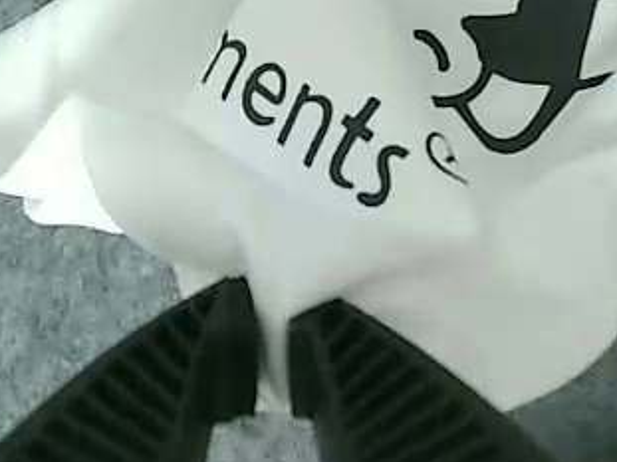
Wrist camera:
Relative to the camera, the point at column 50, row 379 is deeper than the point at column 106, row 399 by 0.154 m.
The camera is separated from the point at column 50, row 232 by 0.251 m.
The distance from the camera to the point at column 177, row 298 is 0.248 m.
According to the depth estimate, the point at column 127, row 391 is 0.107 m from the camera.
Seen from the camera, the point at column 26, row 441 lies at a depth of 0.097 m.
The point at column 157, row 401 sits 0.106 m from the camera.
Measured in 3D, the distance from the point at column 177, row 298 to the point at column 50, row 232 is 0.040 m.
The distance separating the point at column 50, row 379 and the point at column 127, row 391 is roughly 0.163 m.
